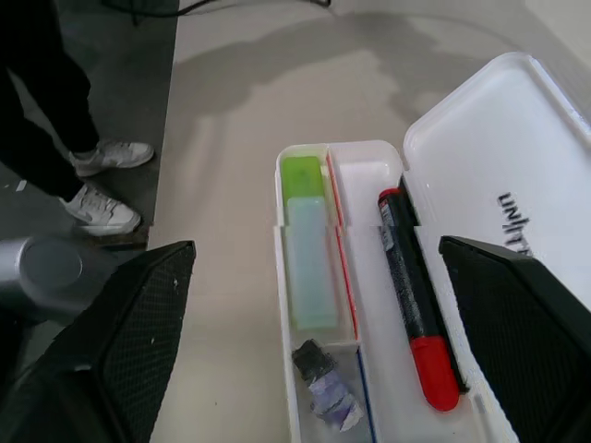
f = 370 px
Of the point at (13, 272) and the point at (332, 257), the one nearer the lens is the point at (332, 257).
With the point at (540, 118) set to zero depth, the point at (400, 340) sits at 3 cm.
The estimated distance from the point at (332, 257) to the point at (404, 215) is 5 cm.
